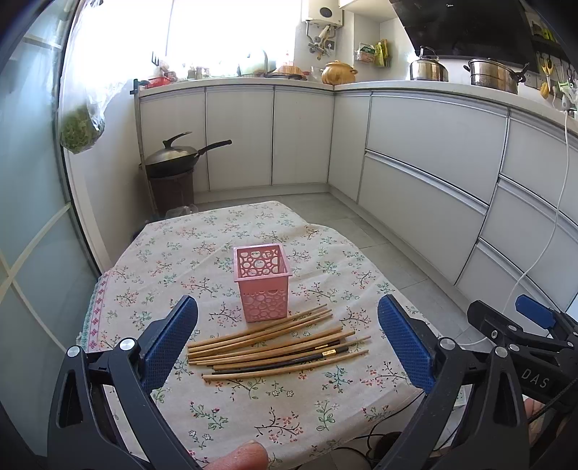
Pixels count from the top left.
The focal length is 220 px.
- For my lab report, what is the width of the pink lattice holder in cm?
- 6.8 cm.
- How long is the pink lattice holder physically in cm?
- 11.9 cm.
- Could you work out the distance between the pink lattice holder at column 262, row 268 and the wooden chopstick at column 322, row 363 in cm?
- 17.8 cm.
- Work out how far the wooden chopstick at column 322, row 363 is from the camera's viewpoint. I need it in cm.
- 27.2 cm.
